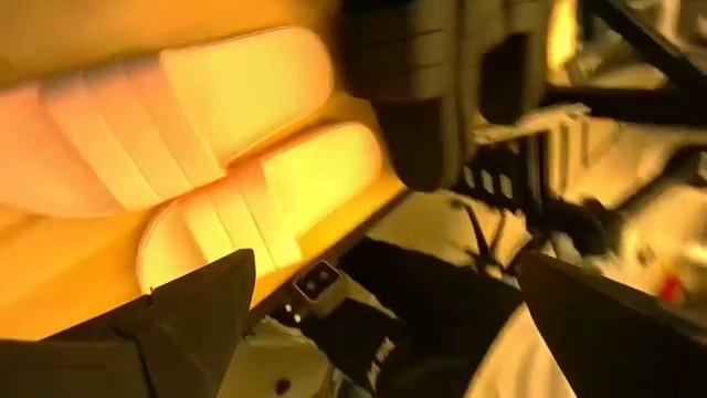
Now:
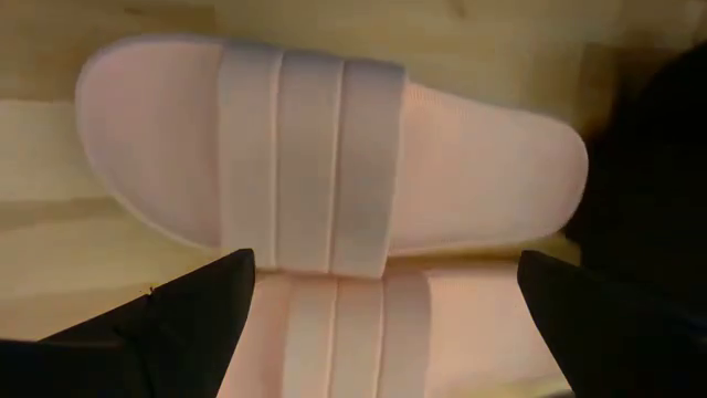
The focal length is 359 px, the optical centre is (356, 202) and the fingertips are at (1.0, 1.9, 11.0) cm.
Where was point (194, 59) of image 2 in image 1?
[21, 105]
